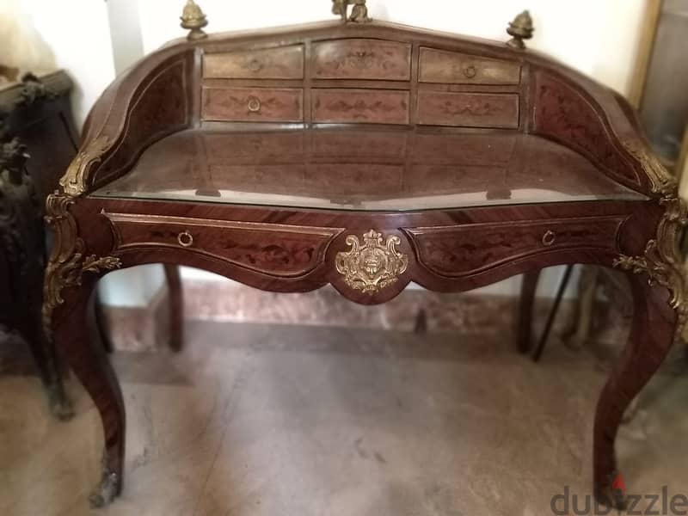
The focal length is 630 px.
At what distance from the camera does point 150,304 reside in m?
1.74

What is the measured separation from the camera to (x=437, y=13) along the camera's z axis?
1467 millimetres

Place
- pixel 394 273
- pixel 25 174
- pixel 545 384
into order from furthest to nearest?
pixel 545 384 → pixel 25 174 → pixel 394 273

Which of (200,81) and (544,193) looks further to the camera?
(200,81)

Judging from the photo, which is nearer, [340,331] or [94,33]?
[94,33]

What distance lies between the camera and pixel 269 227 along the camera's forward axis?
1.02 metres

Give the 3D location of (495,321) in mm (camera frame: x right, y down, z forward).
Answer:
(443, 185, 1835)

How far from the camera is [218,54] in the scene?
1.35 metres

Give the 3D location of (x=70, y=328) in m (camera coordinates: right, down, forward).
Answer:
(-0.49, 0.13, 1.13)

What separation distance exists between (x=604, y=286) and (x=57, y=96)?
1.42 meters

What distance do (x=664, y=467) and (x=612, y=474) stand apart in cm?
21

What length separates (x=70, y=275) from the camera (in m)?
1.06

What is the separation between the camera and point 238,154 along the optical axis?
1199 mm

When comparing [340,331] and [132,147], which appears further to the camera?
[340,331]

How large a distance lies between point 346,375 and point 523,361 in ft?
1.64

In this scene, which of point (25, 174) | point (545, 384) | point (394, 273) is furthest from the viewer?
point (545, 384)

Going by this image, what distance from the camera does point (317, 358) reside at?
1.74 metres

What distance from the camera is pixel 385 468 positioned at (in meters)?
1.40

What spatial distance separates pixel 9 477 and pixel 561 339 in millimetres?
1462

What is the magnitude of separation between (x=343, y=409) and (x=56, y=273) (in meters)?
0.78

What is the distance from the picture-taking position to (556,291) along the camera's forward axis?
1812mm

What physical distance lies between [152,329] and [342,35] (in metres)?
0.95

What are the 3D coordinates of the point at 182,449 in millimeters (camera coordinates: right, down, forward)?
(-369, 438, 1438)
